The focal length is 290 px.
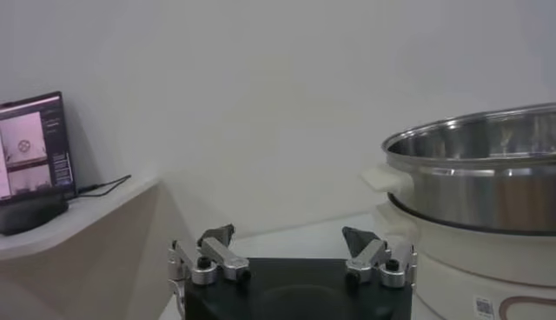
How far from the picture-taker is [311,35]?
2.073ft

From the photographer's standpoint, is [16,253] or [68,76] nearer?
[16,253]

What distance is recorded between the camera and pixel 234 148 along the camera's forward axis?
69.6 cm

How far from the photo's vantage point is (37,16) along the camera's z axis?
0.667m

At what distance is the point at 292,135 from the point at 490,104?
44.8 centimetres

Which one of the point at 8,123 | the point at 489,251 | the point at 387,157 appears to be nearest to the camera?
the point at 489,251

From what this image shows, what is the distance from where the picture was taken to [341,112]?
2.171 feet

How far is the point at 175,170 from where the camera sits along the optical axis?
2.349 ft

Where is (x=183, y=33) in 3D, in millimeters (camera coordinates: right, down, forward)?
(-219, -291, 650)

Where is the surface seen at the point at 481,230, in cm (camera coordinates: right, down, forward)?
(19.3, 6.6, 27.0)

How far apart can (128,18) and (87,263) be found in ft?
2.125

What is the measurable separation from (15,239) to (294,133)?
530 millimetres

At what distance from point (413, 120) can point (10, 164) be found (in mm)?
973

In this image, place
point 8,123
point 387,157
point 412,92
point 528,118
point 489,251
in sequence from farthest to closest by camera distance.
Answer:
point 8,123 > point 412,92 > point 528,118 > point 387,157 > point 489,251

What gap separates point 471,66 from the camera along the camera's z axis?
619mm

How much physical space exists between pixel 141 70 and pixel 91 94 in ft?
0.467

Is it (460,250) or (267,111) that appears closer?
(460,250)

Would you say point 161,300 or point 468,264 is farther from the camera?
point 161,300

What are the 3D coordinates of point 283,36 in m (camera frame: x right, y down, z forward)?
(0.009, -0.278, 0.636)

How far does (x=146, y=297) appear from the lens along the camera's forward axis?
2.623 ft

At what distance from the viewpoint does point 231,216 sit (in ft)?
2.407

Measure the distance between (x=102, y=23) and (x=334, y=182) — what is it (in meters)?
0.659

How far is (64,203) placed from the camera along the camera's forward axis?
535 mm
